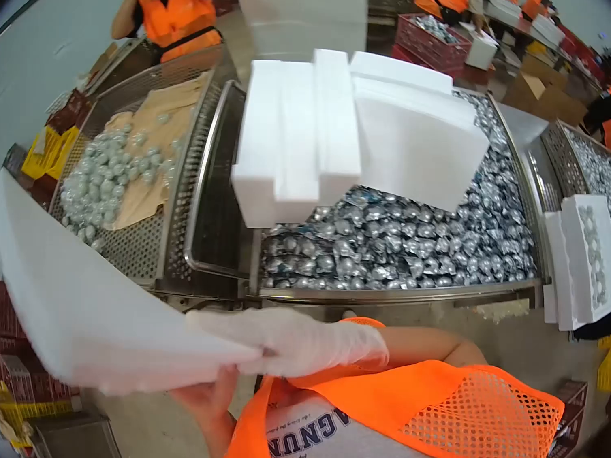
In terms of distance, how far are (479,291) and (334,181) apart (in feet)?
1.758

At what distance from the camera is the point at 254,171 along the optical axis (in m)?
0.420

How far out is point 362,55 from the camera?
716 millimetres

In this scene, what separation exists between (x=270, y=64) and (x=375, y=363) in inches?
25.60

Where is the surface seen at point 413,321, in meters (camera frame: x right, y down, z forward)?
(0.626, 0.534, 1.279)

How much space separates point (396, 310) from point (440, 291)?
2.585 feet

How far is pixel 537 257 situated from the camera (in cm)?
55.7

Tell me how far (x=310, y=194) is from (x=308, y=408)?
0.357 metres

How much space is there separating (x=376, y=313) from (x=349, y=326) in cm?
119.6

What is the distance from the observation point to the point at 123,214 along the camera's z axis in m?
0.726

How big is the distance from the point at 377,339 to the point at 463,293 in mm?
475

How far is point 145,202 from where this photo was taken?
28.07 inches

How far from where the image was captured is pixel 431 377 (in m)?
0.202

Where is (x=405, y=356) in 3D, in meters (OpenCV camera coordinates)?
(0.138, 0.175, 0.291)

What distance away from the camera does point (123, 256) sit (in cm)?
66.8

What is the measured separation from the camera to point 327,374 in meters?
0.289

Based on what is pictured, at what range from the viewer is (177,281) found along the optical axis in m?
0.544

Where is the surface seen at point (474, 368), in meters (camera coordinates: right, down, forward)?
(0.181, 0.148, 0.189)
